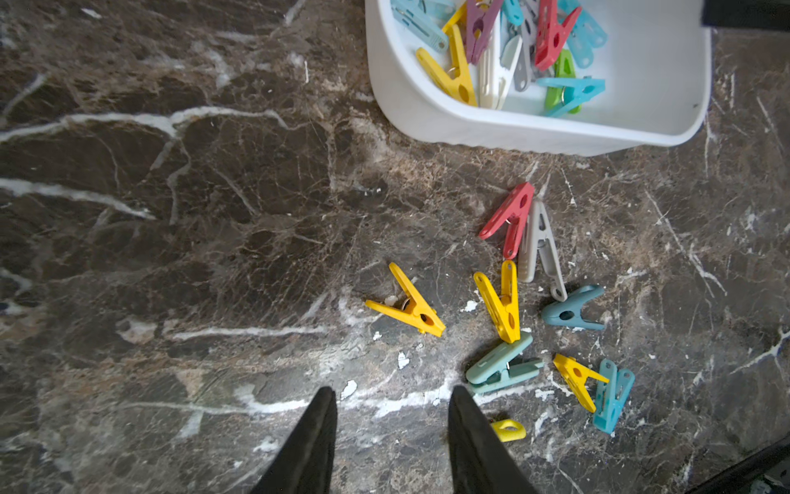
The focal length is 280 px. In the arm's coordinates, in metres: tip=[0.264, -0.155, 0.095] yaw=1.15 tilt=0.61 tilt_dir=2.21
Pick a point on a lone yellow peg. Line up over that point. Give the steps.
Lone yellow peg: at (410, 306)
Going straight down, the gripper lands at: (347, 338)
Error right in the image ≈ 0.039 m
Error up in the image ≈ 0.018 m
Image right, in the arm's axes = (cos(yaw), sin(yaw)) = (cos(1.15), sin(1.15)) = (0.408, 0.913)
Image up, in the arm's axes = (-sin(yaw), cos(yaw)) = (-0.913, 0.408)
Move = error right × image right + error up × image up = 0.039 × (0.408, 0.913) + 0.018 × (-0.913, 0.408) = (-0.001, 0.043) m
New position = tip + move = (0.264, -0.155) + (-0.001, 0.043) = (0.263, -0.112) m
Length of the move = √((-0.001)² + 0.043²) = 0.043 m
Lined up to begin with (within 0.02 m)? 0.043 ≥ 0.02, so no
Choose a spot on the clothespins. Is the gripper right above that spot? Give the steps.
Clothespins: at (500, 306)
Going straight down, the gripper lands at: (347, 338)
Error right in the image ≈ 0.109 m
Error up in the image ≈ 0.015 m
Image right, in the arm's axes = (cos(yaw), sin(yaw)) = (cos(1.15), sin(1.15)) = (0.408, 0.913)
Image up, in the arm's axes = (-sin(yaw), cos(yaw)) = (-0.913, 0.408)
Move = error right × image right + error up × image up = 0.109 × (0.408, 0.913) + 0.015 × (-0.913, 0.408) = (0.031, 0.106) m
New position = tip + move = (0.264, -0.155) + (0.031, 0.106) = (0.295, -0.049) m
Length of the move = √(0.031² + 0.106²) = 0.110 m
Lined up (within 0.02 m)? 0.110 ≥ 0.02, so no
